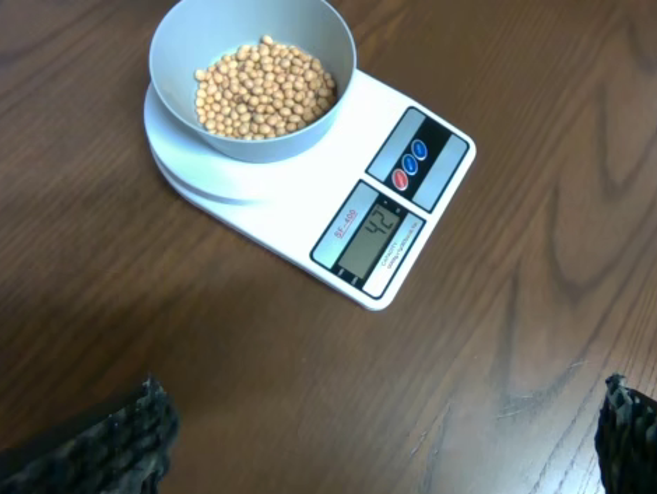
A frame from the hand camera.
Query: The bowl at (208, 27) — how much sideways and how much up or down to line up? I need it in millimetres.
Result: 119 millimeters left and 74 millimeters up, roughly.
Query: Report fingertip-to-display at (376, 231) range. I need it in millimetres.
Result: About 222 millimeters from the display at (376, 231).
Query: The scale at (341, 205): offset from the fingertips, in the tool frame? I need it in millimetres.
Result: Shift 33 millimeters left, 36 millimeters down and 223 millimeters forward.
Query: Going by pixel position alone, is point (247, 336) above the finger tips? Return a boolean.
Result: True.
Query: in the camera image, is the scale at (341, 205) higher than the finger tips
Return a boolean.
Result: True.
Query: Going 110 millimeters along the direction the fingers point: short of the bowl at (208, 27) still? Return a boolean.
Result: True
